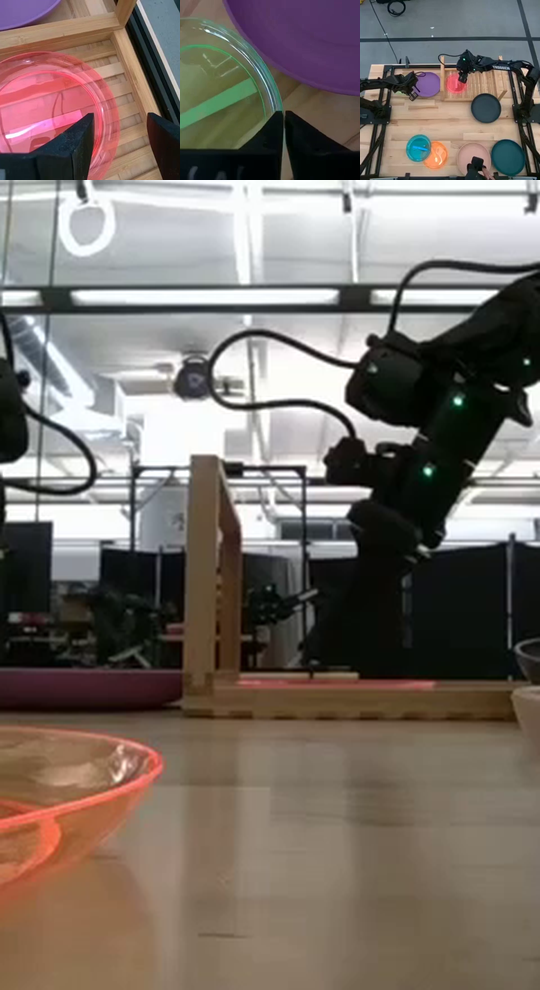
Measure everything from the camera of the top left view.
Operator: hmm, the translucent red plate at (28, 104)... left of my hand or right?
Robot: Left.
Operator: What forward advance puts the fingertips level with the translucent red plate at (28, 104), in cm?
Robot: About 6.2 centimetres.
